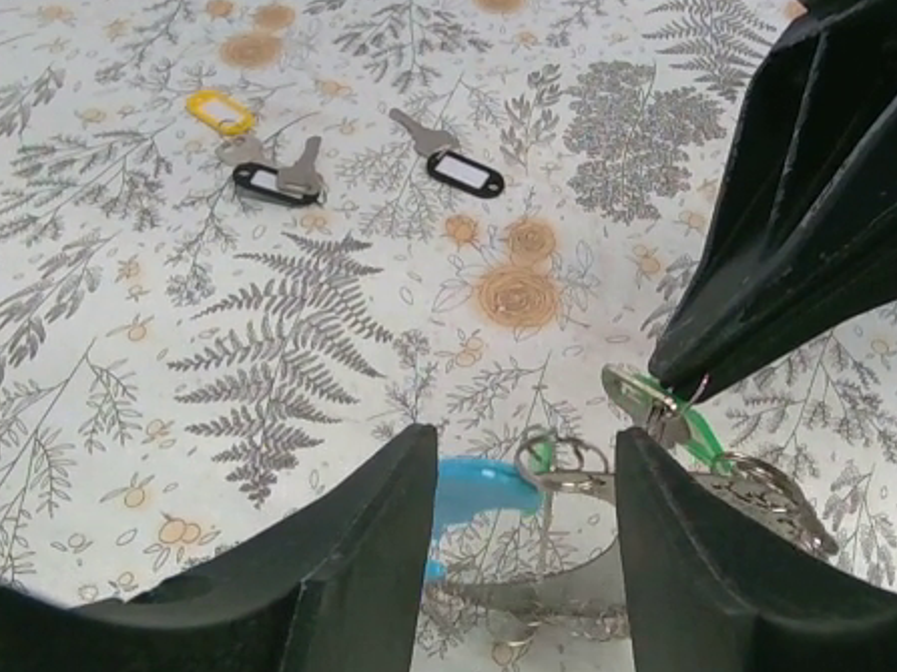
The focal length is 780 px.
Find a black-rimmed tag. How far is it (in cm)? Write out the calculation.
Pixel: (452, 169)
Edge pixels: (428, 158), (502, 190)
Apparent size = sqrt((502 - 428)**2 + (190 - 158)**2) = 81 px
True size ~ 4.7 cm
Distance = focal length * true size / apparent size = 780 * 4.7 / 81 = 45.3 cm
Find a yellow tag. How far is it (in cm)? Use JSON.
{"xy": [211, 109], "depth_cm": 46.8}
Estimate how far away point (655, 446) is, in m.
0.131
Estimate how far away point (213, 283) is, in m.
0.395
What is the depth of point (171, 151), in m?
0.447
